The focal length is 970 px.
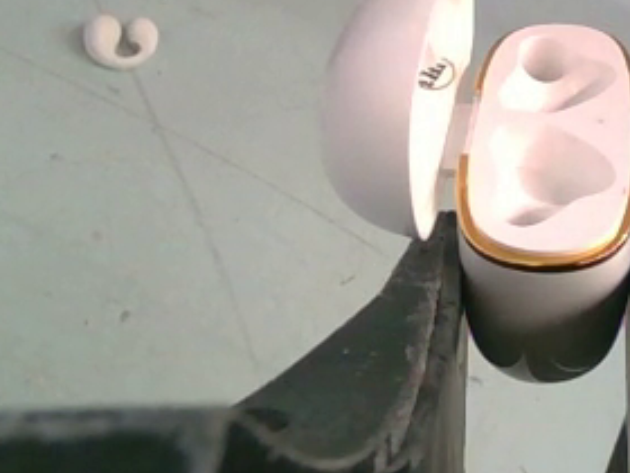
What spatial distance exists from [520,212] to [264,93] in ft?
1.02

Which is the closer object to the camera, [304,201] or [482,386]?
[482,386]

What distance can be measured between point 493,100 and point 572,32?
2.2 centimetres

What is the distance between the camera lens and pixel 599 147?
11.6cm

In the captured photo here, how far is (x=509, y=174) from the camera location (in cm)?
11.7

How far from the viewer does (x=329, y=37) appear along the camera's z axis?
44.3 centimetres

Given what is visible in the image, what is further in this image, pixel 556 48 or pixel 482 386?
pixel 482 386

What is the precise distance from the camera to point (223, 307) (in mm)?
352

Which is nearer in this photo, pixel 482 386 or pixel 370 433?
pixel 370 433

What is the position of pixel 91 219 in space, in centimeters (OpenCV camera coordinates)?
(-7.3, -0.7, 36.2)

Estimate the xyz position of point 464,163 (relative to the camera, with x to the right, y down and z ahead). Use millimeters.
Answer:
(18, -9, 118)

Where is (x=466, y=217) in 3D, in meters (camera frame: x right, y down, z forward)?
(0.018, -0.002, 0.113)

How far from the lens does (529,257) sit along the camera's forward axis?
0.11 m

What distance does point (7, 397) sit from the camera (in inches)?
12.66

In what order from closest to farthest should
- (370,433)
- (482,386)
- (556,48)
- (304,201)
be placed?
(370,433)
(556,48)
(482,386)
(304,201)

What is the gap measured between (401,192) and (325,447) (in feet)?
0.15

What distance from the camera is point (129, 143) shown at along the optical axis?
1.268ft

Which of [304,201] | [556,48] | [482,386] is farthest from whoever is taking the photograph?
[304,201]

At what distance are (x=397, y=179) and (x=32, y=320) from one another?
0.808 ft

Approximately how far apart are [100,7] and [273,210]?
119mm

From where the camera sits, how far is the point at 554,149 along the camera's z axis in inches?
4.63

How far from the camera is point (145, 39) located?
1.337ft
